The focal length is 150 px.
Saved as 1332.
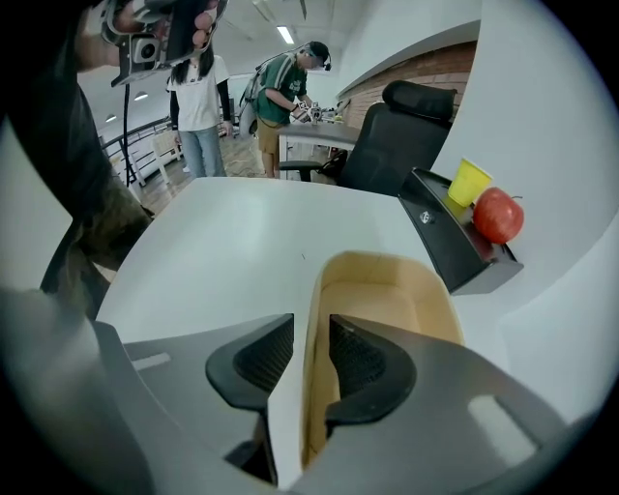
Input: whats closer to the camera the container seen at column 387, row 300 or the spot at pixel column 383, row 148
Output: The container seen at column 387, row 300
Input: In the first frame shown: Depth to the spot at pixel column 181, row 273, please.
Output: Around 14.4 cm
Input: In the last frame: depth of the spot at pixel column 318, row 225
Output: Around 21.4 cm
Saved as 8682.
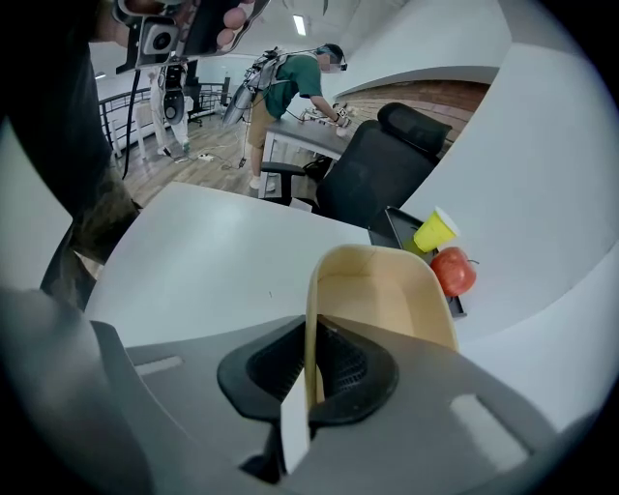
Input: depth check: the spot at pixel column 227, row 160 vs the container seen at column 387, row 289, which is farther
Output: The spot at pixel column 227, row 160
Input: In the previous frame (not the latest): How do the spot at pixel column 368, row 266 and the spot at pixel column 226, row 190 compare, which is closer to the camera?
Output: The spot at pixel column 368, row 266
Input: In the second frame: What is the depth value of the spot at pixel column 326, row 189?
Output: Around 80.0 cm
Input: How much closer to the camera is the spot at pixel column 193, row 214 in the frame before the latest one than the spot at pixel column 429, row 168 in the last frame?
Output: 21.3 cm
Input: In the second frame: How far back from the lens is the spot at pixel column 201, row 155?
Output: Around 168.7 cm
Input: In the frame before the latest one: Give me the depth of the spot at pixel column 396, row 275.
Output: Around 14.2 cm
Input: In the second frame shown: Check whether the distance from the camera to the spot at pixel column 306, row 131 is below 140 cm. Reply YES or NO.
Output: YES
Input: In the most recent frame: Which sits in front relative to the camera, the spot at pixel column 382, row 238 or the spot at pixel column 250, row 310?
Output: The spot at pixel column 250, row 310
